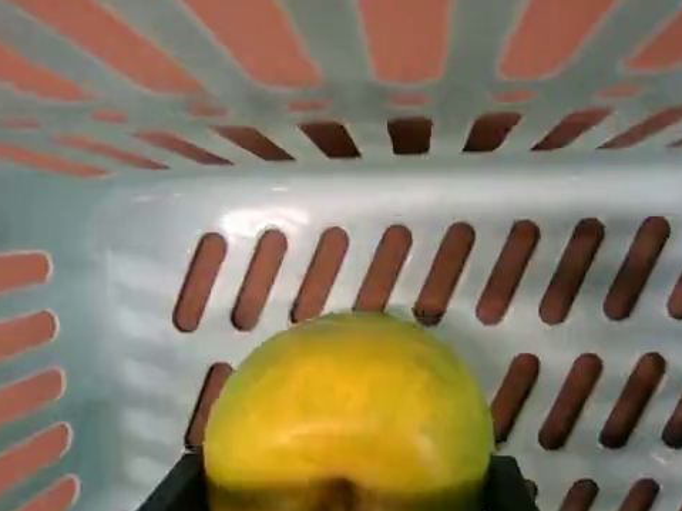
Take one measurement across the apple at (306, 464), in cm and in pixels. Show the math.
Physical size ≈ 6.9 cm
Endpoints: (205, 464), (489, 464)
Size in the image = 489 - 205 = 284 px
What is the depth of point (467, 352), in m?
0.20
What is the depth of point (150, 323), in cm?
20.0
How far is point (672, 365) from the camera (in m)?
0.19
